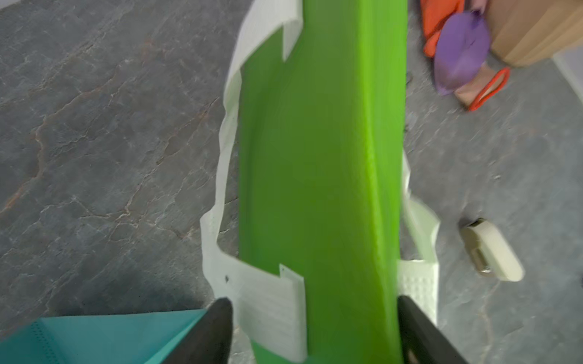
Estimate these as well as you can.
depth of point (180, 59)
11.6 in
I'd like the distance from the camera to point (464, 282).
11.6 in
5 in — is point (577, 37) closer than that to the camera?
nope
